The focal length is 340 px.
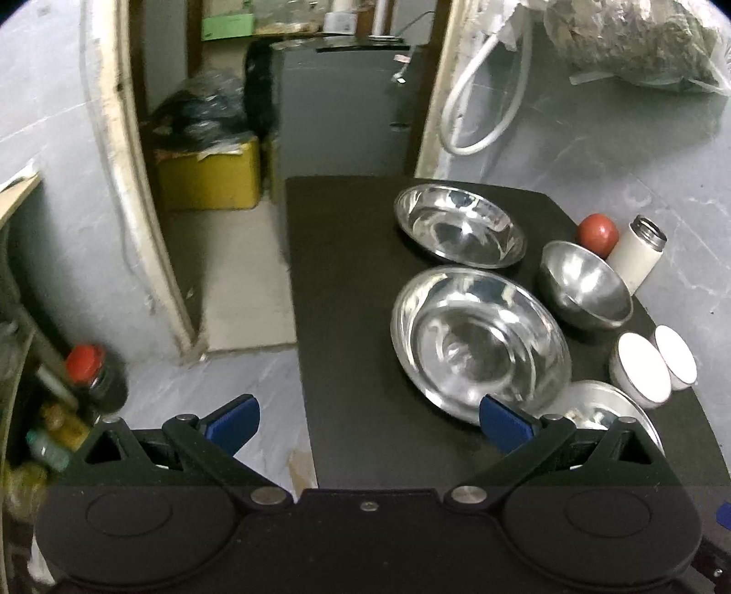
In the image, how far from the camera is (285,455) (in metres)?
0.913

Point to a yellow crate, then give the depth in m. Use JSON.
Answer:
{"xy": [208, 176], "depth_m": 1.380}

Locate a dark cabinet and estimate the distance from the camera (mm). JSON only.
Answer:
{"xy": [343, 101], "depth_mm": 889}

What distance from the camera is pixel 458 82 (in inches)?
19.10

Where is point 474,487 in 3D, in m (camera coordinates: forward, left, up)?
(0.061, -0.021, -0.035)

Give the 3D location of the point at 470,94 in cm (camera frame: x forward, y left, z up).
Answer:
(61.6, -22.3, 48.9)

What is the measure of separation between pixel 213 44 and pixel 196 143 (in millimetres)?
607

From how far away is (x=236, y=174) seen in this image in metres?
1.411

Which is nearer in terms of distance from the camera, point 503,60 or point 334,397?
point 334,397

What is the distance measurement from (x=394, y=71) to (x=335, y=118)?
23.8cm

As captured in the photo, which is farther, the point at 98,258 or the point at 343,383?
the point at 98,258

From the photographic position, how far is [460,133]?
27.36 inches

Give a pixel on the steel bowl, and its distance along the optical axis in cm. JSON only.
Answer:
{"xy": [585, 286], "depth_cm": 35.4}

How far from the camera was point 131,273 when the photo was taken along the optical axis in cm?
74.6

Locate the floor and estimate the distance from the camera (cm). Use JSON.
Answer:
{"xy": [171, 388], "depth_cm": 97.7}

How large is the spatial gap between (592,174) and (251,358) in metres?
1.087

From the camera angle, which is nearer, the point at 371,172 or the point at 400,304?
the point at 400,304

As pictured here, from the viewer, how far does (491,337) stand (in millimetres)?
296

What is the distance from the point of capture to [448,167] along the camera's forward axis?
769 mm

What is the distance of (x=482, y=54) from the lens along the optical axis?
451mm

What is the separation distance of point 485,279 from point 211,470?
0.971 feet
